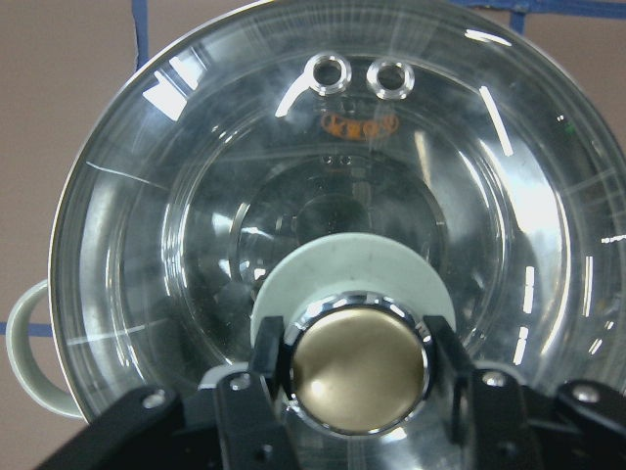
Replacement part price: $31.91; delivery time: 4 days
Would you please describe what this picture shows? A gripper is positioned at the knob of a clear glass lid with a metal rim, with a pale curved handle at the left and a brownish surface with blue lines underneath.
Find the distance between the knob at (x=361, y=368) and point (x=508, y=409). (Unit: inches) About 1.6 inches
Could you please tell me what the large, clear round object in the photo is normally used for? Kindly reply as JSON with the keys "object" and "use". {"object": "glass lid", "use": "covering a pot or pan while cooking"}
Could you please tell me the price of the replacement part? The replacement part costs $31.91.
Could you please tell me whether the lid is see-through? Yes, it is see-through.
